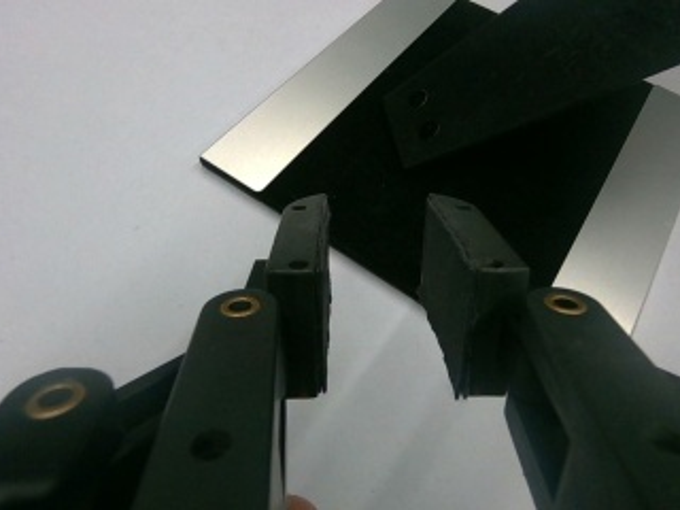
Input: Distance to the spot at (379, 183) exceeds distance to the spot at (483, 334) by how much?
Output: 9.1 cm.
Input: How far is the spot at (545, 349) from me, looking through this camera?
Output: 6.8 cm.
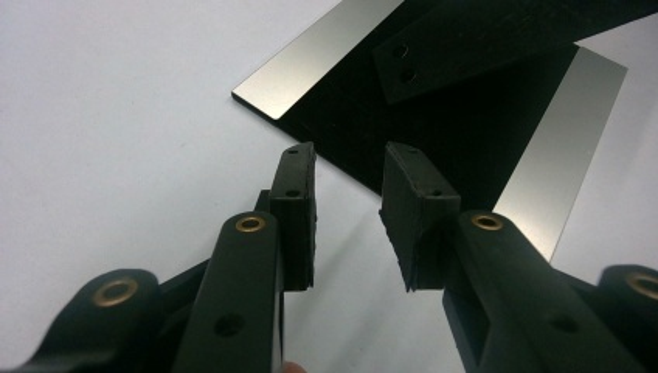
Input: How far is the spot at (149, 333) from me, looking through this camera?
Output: 5.6 cm.
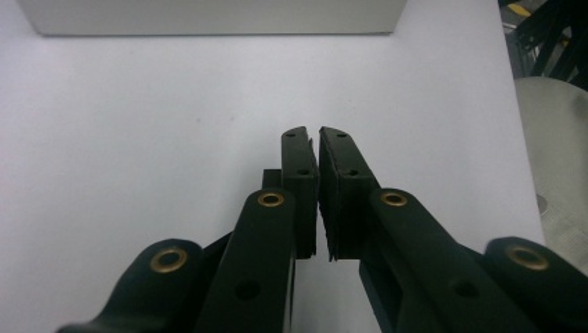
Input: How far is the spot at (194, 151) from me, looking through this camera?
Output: 11.7 cm.
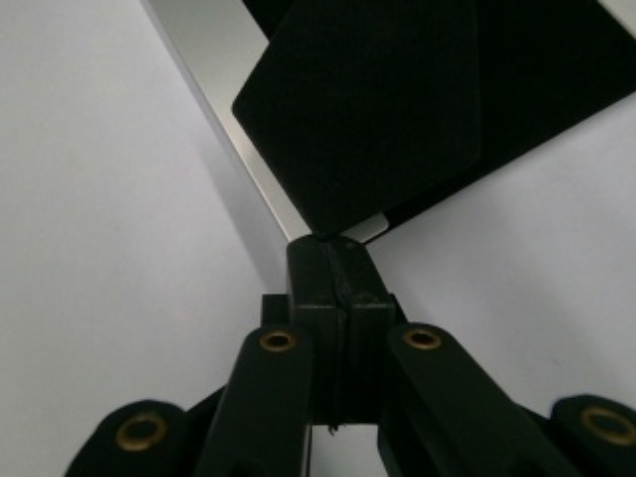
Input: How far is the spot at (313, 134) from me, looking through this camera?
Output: 9.4 cm.
